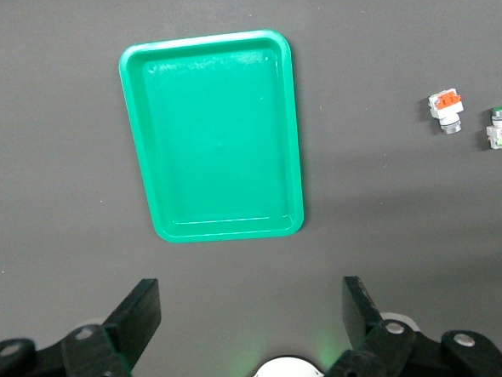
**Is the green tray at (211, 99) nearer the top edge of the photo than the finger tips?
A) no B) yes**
B

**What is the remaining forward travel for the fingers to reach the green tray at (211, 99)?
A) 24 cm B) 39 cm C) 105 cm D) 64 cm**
B

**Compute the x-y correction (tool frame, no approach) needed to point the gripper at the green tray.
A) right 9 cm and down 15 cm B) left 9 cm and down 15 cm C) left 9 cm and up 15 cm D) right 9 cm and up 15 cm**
C

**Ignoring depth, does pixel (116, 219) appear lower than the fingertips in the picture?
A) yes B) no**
B

